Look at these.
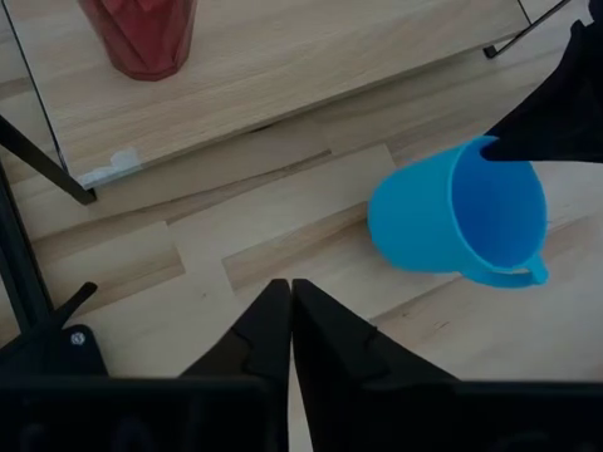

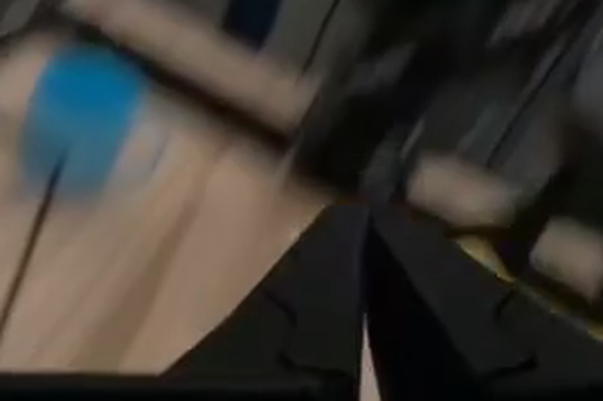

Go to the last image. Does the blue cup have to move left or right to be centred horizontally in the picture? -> right
